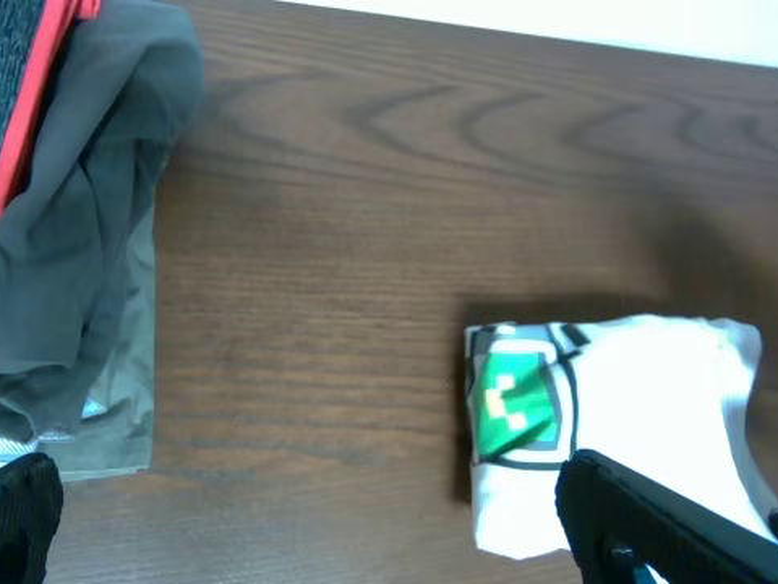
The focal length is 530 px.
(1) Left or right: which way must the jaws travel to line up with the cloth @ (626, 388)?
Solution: Right, I think.
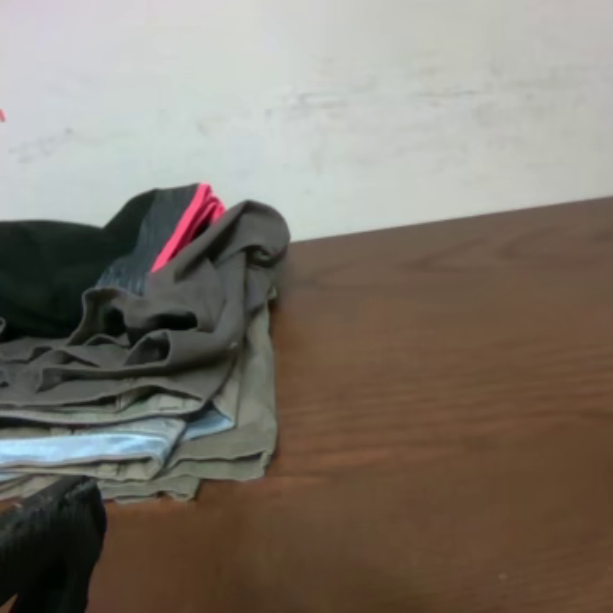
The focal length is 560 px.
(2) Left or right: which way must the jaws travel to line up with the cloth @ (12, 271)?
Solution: Left, I think.
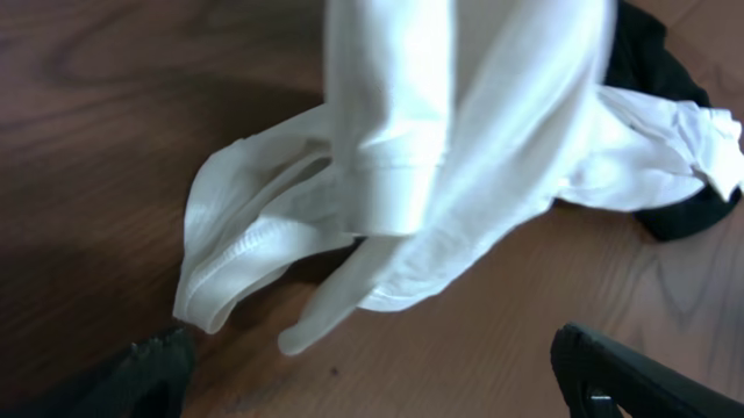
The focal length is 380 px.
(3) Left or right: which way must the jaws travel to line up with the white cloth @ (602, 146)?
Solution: Right, I think.
